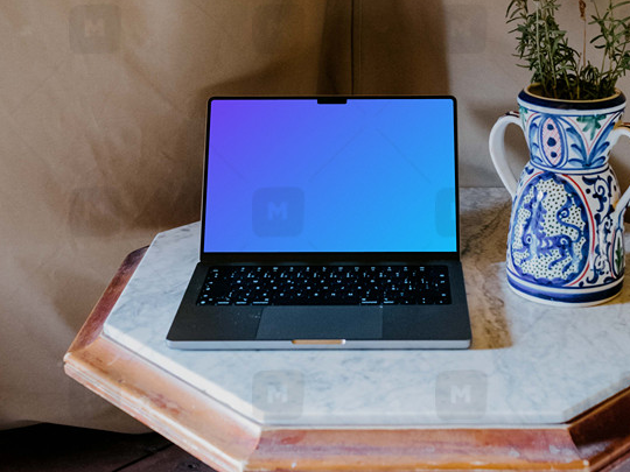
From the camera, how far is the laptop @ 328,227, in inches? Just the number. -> 64.8
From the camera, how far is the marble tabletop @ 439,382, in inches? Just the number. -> 55.0
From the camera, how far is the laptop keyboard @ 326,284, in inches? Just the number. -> 61.3
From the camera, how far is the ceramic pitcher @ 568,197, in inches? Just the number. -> 60.1
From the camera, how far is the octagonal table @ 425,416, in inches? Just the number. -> 53.2
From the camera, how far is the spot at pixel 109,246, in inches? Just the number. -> 77.2
